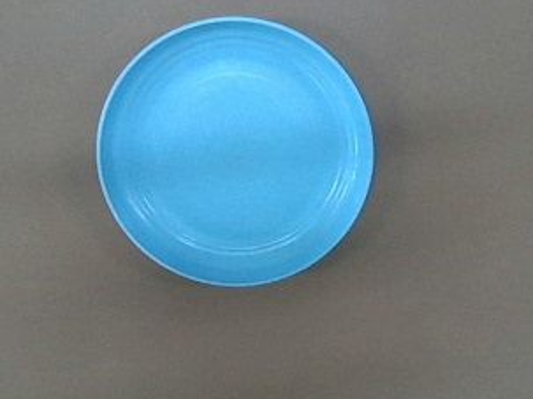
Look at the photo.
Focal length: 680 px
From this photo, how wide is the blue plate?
about 197 millimetres
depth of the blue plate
about 506 millimetres
